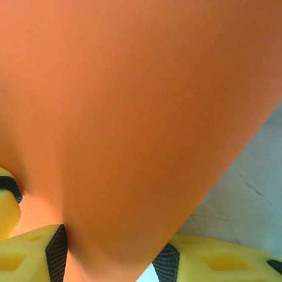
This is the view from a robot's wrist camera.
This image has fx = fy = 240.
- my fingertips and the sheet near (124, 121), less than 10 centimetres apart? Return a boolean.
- True
